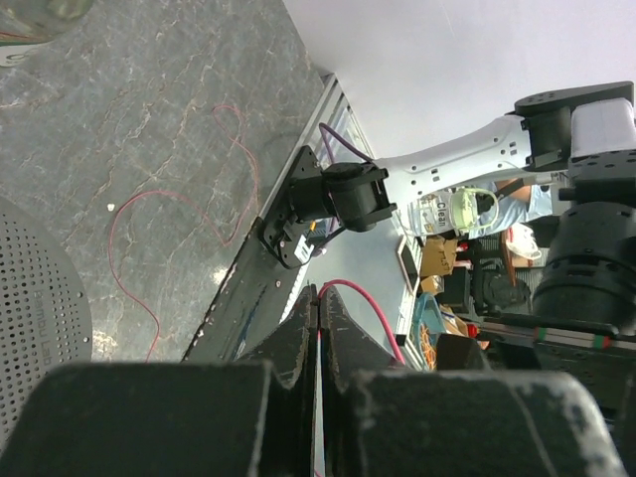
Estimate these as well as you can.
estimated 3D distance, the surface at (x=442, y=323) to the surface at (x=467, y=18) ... 106.8 centimeters
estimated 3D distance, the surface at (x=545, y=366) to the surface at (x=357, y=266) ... 56.9 centimeters
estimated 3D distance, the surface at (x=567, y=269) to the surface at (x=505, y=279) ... 376.7 centimeters
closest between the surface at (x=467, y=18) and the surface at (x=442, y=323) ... the surface at (x=467, y=18)
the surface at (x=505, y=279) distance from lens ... 364.2 centimeters
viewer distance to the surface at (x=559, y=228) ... 26.3 centimeters
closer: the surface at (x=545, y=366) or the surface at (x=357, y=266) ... the surface at (x=545, y=366)
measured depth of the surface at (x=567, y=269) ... 23.0 centimeters
